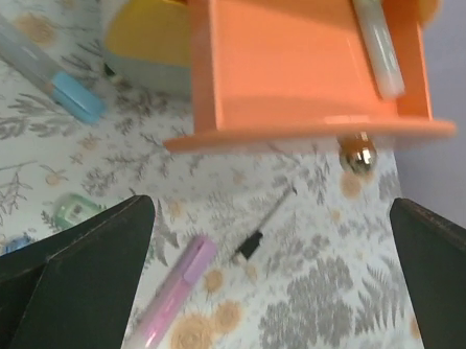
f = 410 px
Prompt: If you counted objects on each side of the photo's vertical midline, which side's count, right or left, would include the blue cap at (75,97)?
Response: Left

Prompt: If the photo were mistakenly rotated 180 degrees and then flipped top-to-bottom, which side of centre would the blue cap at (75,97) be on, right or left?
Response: Right

